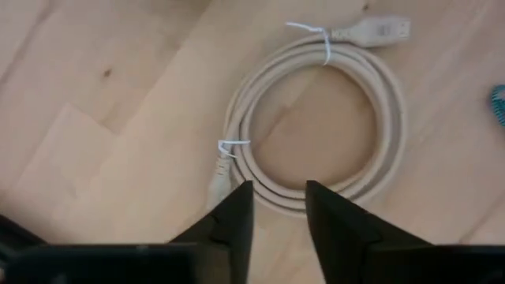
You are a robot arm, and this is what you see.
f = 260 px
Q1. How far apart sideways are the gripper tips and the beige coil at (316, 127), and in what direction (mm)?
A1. Right 38 mm

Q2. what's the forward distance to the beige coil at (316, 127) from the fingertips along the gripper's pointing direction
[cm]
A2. 9.8 cm

